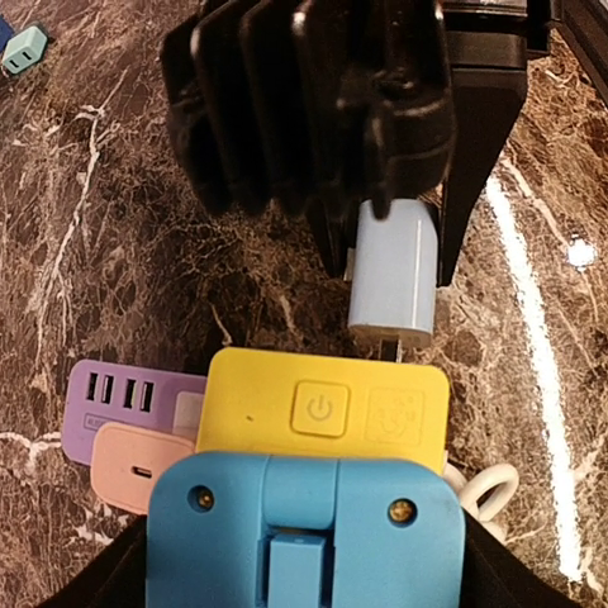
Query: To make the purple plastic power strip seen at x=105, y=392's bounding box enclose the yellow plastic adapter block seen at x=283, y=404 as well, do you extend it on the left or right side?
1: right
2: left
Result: 1
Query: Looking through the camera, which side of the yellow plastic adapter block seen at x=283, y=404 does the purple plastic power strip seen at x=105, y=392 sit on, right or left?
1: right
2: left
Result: 2
